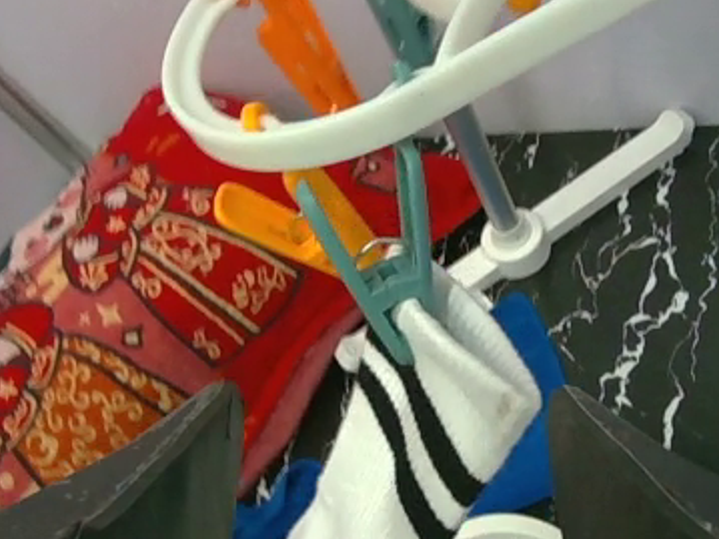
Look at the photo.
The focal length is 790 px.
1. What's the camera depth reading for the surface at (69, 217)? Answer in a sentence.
The scene depth at the surface at (69, 217) is 722 mm.
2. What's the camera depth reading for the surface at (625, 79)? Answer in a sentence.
The scene depth at the surface at (625, 79) is 678 mm.
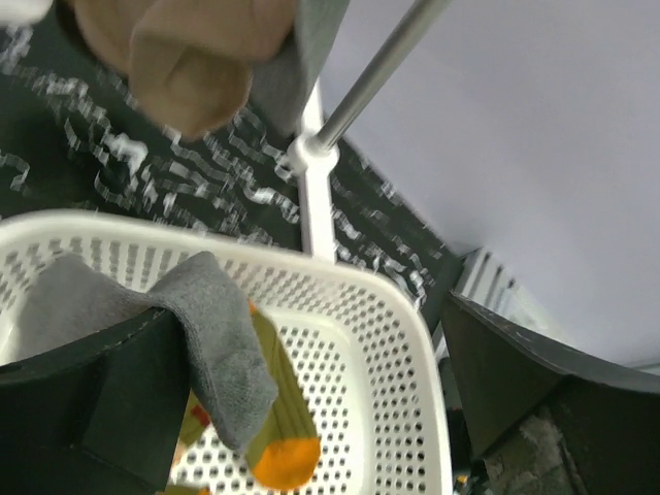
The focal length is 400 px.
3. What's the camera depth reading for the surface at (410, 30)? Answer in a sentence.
The scene depth at the surface at (410, 30) is 334 mm.
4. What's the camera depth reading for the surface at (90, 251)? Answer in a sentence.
The scene depth at the surface at (90, 251) is 277 mm.
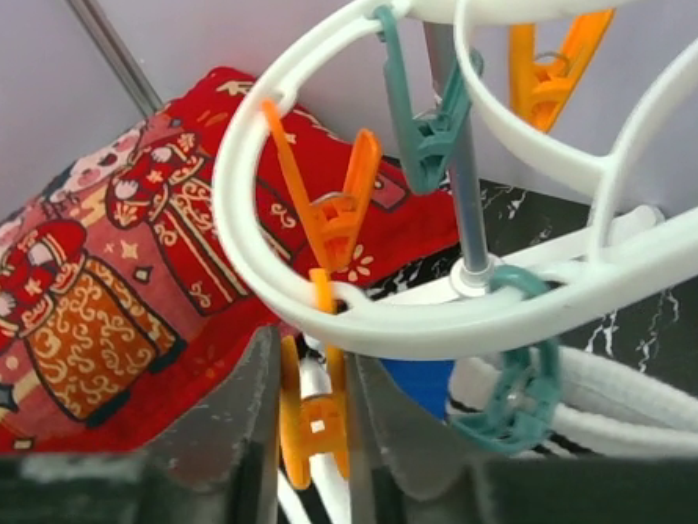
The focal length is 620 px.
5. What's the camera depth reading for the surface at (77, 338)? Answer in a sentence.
The scene depth at the surface at (77, 338) is 569 mm.
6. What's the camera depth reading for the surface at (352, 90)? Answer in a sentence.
The scene depth at the surface at (352, 90) is 721 mm.
